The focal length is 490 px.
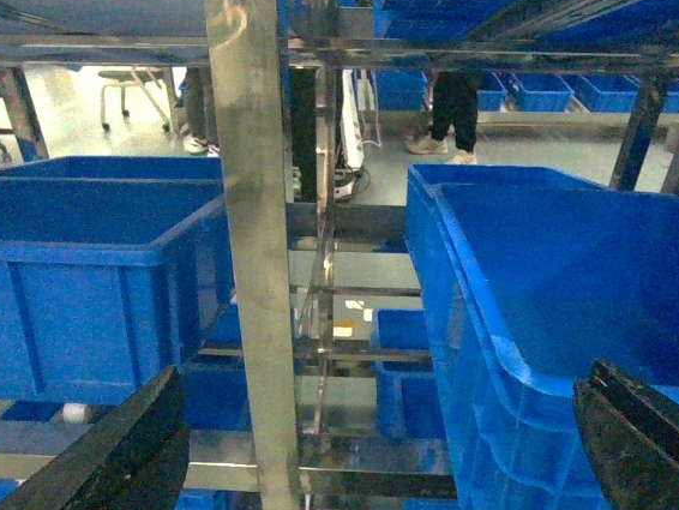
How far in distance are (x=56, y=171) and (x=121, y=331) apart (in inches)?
27.07

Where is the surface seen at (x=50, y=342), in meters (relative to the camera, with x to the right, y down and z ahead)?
(-0.282, 0.086, 0.471)

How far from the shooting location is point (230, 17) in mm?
261

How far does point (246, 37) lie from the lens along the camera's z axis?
0.869ft

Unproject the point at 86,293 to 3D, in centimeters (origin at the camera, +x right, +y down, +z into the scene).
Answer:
(-23.4, 3.6, 44.8)

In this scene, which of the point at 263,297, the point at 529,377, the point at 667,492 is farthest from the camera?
the point at 263,297

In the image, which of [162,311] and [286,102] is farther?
[162,311]

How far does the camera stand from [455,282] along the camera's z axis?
436 millimetres

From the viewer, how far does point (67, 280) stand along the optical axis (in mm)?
444

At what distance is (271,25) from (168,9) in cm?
14.5

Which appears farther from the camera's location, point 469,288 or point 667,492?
point 469,288

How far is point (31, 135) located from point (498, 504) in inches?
45.69

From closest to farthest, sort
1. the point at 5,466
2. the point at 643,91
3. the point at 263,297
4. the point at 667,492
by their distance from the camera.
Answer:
the point at 667,492 → the point at 263,297 → the point at 5,466 → the point at 643,91

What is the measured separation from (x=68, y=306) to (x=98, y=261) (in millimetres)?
66

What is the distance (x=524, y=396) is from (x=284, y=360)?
0.578ft

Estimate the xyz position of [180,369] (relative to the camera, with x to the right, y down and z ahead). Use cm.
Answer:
(-16.9, 12.2, 51.4)

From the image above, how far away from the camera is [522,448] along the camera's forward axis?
28.6cm

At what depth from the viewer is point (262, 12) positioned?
0.854 ft

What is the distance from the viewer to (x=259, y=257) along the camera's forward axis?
0.325 metres

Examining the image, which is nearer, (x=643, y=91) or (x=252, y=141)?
(x=252, y=141)

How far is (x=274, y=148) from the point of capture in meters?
0.292

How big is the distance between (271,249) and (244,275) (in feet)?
0.096

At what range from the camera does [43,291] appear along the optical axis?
450 mm
